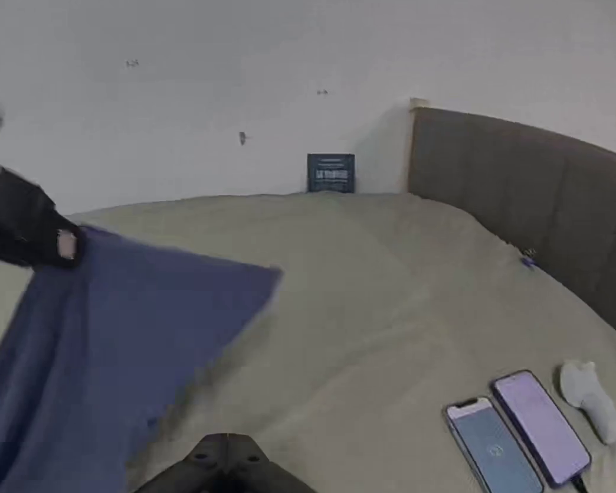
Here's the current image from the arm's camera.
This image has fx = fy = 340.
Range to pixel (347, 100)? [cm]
It's 111.6 cm away.

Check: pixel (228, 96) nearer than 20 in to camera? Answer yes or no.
No

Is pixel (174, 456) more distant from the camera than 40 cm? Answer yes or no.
No

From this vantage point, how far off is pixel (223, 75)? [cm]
97.3 cm.

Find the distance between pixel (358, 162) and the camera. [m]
Depth: 1.216 m.

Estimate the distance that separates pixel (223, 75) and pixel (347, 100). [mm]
422 mm or so.

